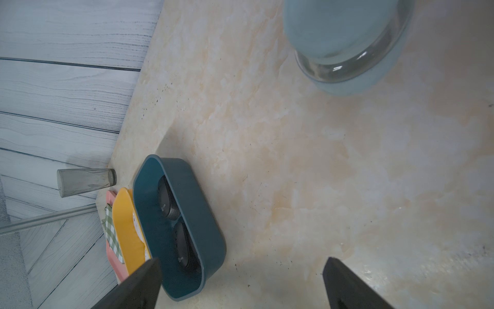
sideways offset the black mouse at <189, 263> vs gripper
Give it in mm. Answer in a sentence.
The horizontal offset in the image from the tool tip to the black mouse at <189, 263> is 107mm to the left.
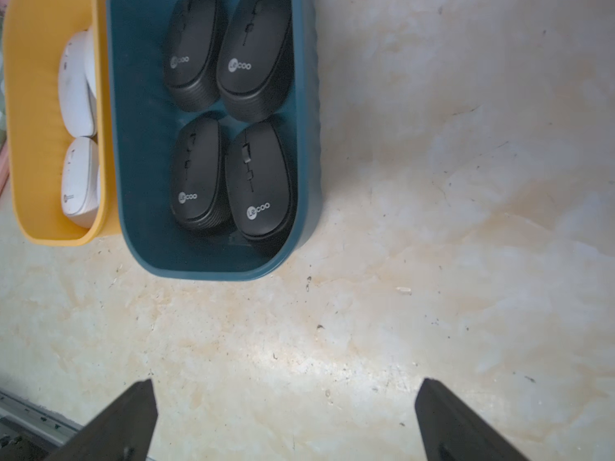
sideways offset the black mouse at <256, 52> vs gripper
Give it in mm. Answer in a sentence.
The horizontal offset in the image from the tool tip to the black mouse at <256, 52> is 23mm to the left.
